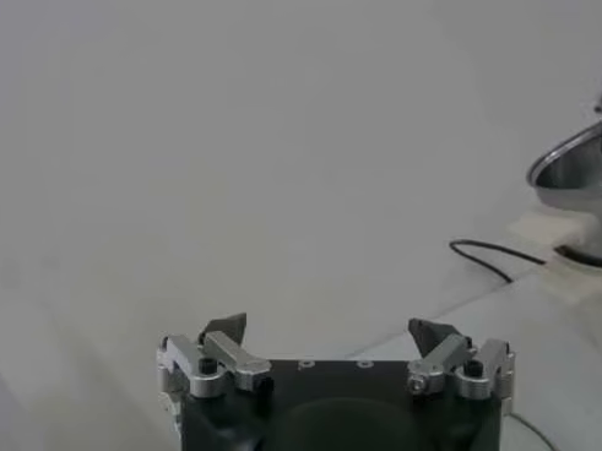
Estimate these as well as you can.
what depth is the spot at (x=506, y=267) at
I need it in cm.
68.8 cm.

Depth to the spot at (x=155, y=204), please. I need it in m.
0.602 m.

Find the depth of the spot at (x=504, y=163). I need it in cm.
63.7 cm.

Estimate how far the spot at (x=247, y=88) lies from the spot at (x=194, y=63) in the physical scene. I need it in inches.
3.2 in.

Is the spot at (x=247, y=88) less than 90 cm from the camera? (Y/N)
Y.

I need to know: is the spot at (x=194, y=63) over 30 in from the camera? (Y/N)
N.

